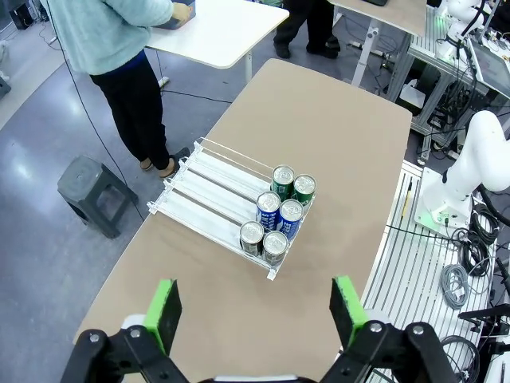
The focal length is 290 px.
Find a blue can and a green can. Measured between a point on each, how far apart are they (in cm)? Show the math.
Blue can: pixel (268, 201), depth ≈ 61.4 cm
Green can: pixel (282, 185), depth ≈ 63.6 cm
Gap in the image plane ≈ 4.8 cm
Depth gap = 63.6 − 61.4 = 2.2 cm
Distance = √(gap in the image plane² + depth gap²) = √(4.8² + 2.2²) = 5.3 cm
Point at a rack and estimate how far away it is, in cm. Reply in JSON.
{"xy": [211, 195], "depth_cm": 77.0}
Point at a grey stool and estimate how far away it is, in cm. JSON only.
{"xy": [85, 179], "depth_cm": 135.0}
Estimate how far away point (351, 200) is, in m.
0.774
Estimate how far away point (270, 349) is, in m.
0.597
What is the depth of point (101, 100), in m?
2.208
